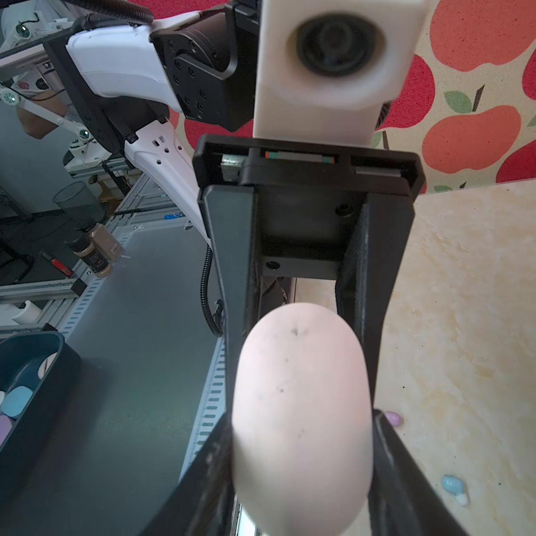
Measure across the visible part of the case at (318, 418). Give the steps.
Real size ≈ 3.8 cm
Opposite edges: (232, 421), (372, 417)
Apparent size = √((372 − 232)² + (421 − 417)²) = 140 px
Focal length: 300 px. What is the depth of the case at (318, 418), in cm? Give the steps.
Distance = focal length × real size / apparent size = 300 × 3.8 / 140 = 8.1 cm
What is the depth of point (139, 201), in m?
0.928
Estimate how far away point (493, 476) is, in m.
0.328
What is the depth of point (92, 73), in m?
0.279
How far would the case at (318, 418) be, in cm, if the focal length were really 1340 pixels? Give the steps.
Distance = focal length × real size / apparent size = 1340 × 3.8 / 140 = 36.4 cm
